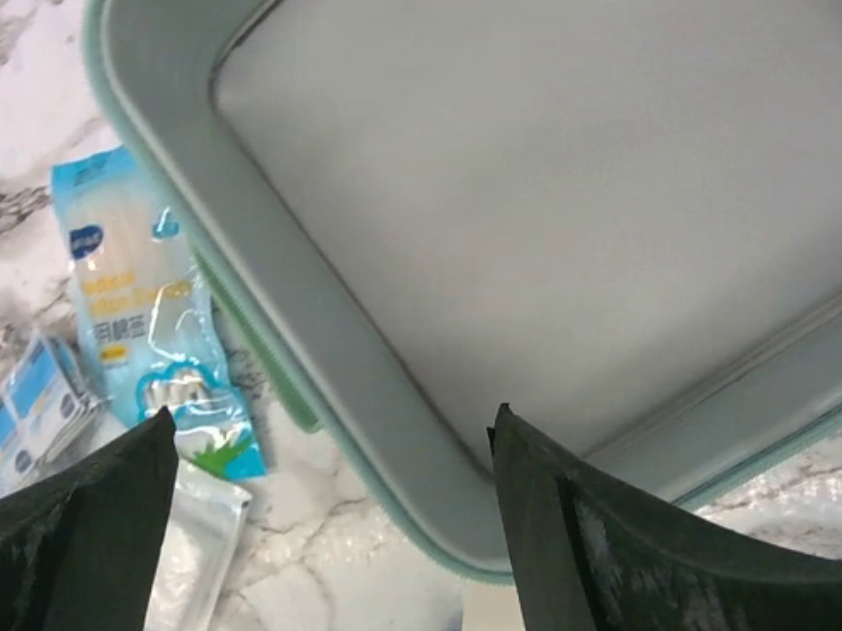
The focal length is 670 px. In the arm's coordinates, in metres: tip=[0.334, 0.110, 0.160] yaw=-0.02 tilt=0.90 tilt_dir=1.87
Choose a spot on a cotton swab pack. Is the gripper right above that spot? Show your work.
Cotton swab pack: at (148, 342)
Spot straight below the gripper: (467, 378)
Offset right in the image ≈ -0.147 m
Offset up in the image ≈ 0.014 m
Image right, in the arm's axes = (cos(yaw), sin(yaw)) = (cos(-0.02), sin(-0.02)) = (1.000, -0.020)
Image up, in the arm's axes = (-sin(yaw), cos(yaw)) = (0.020, 1.000)
Move = offset right × image right + offset up × image up = -0.147 × (1.000, -0.020) + 0.014 × (0.020, 1.000) = (-0.147, 0.017) m
Target = tip + move = (0.334, 0.110) + (-0.147, 0.017) = (0.187, 0.127) m
Distance to move = √((-0.147)² + 0.017²) = 0.148 m
Lined up (within 0.02 m)? 0.148 ≥ 0.02, so no
